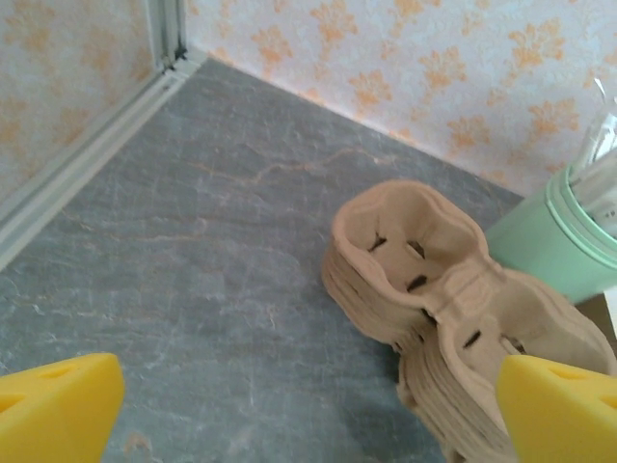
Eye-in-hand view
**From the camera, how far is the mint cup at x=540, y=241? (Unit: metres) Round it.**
0.32

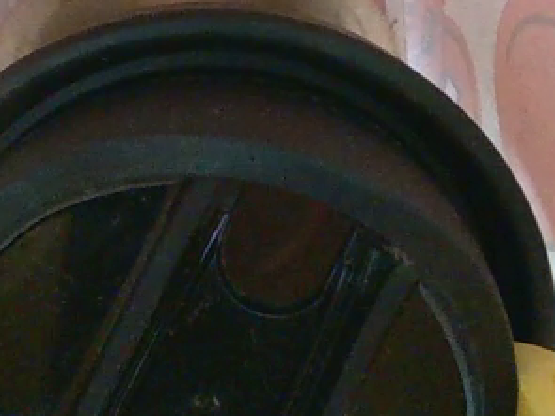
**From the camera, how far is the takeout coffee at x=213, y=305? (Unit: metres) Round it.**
0.08

